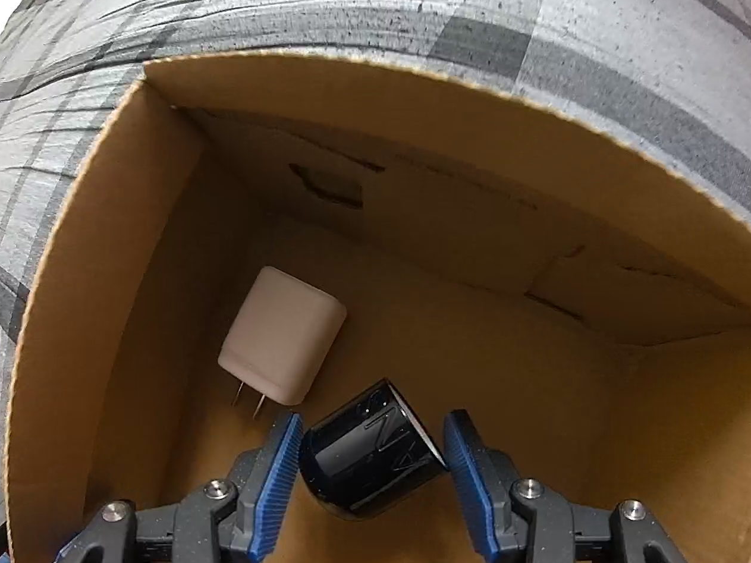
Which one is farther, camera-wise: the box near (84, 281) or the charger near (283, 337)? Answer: the charger
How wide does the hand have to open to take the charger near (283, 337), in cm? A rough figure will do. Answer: roughly 4 cm
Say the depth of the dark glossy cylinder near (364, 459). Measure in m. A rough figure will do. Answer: roughly 0.10 m
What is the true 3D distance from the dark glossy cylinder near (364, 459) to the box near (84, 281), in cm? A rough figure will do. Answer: roughly 11 cm
